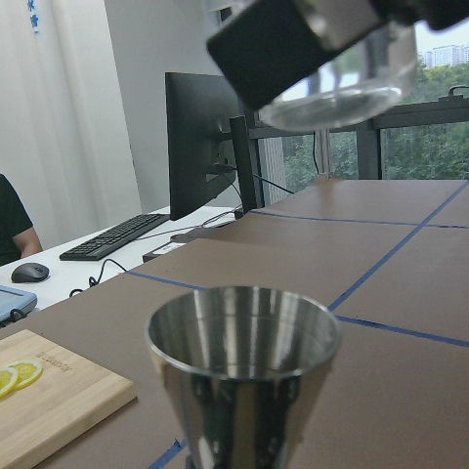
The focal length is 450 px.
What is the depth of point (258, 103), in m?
0.121
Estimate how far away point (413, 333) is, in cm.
50.6
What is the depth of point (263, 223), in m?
1.033
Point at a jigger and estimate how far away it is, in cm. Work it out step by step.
Location: (251, 388)
Edge pixels: (162, 377), (324, 377)
Apparent size = 324 - 162 = 162 px
Physical size ≈ 6.1 cm
Depth = focal length * physical size / apparent size = 450 * 6.1 / 162 = 16.9 cm
